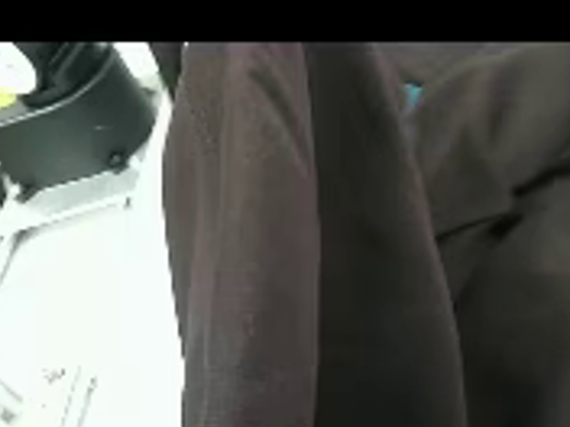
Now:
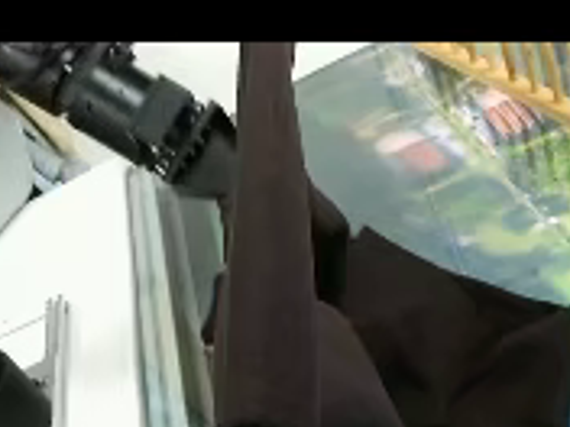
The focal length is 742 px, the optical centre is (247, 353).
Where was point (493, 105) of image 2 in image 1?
out of view
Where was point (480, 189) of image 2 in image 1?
out of view
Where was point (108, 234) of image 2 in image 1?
out of view
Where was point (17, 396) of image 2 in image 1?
[119, 90]
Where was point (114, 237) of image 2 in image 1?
out of view
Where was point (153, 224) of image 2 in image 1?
out of view
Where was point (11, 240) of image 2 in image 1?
out of view
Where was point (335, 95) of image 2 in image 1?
out of view
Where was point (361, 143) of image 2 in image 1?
out of view
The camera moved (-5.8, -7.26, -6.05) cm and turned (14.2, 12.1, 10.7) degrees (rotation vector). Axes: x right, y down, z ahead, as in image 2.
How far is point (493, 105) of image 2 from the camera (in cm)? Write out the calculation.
Match in image 1: out of view, so can't triangulate
Depth: about 81.5 cm
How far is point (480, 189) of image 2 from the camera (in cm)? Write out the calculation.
Match in image 1: out of view, so can't triangulate
Depth: about 72.5 cm
